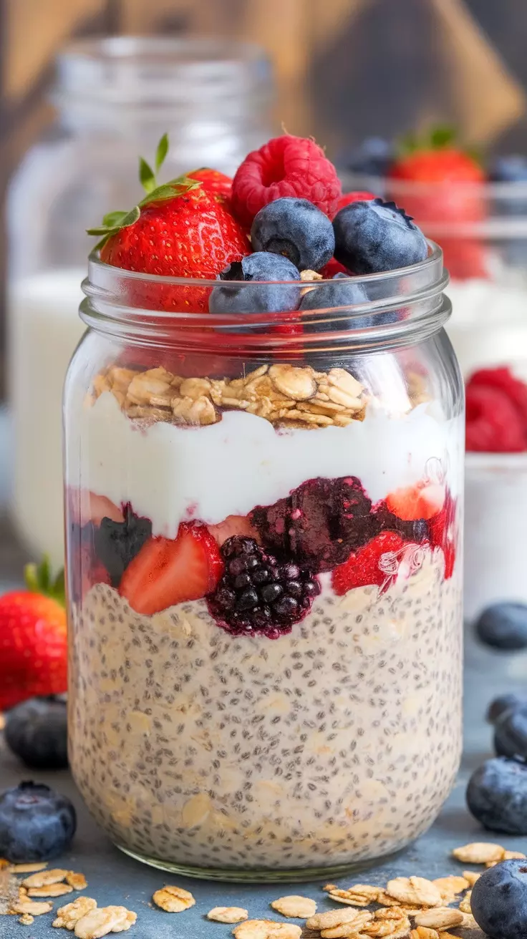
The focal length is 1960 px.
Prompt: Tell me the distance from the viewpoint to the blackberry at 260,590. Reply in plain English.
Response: Around 39.9cm.

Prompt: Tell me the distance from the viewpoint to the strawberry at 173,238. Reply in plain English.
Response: Around 41.0cm.

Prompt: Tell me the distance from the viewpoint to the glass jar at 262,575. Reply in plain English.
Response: Around 39.7cm.

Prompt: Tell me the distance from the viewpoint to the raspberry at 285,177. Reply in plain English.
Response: Around 42.0cm.

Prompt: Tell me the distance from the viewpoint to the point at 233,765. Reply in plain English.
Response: Around 41.2cm.

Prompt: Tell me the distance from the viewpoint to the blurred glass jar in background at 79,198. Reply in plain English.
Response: Around 62.7cm.

